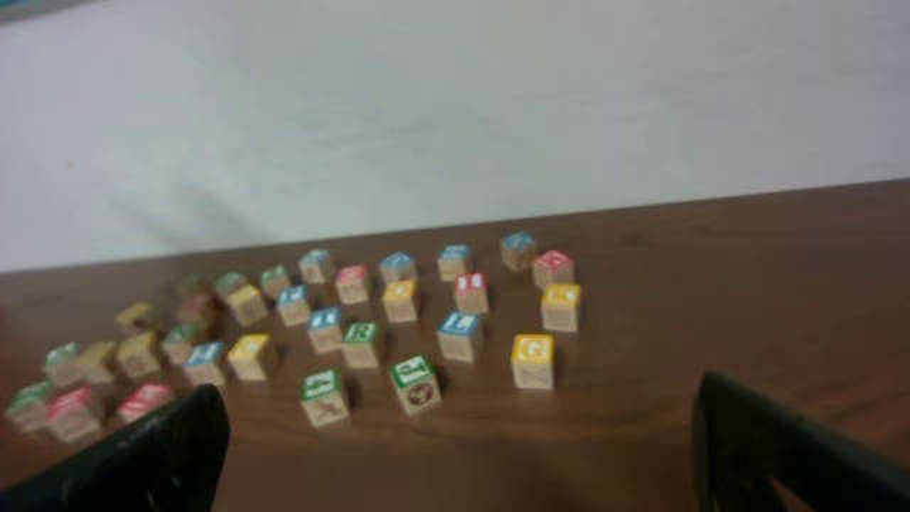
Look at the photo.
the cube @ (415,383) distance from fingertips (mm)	270
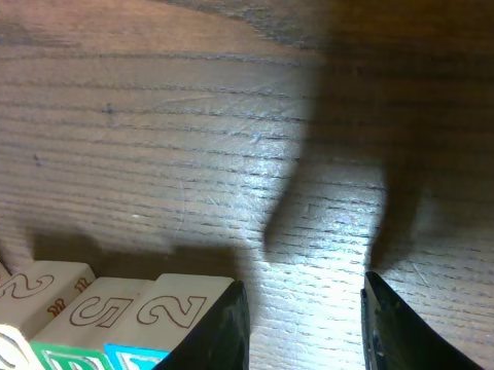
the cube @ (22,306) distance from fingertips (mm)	92
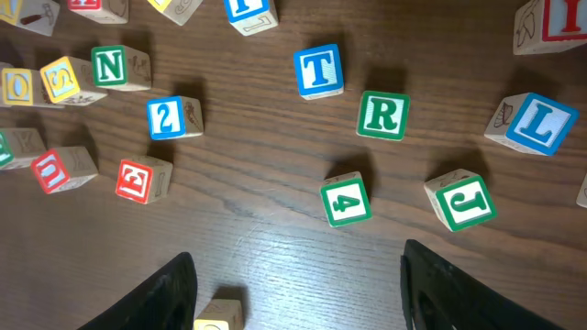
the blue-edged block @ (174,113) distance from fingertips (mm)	170
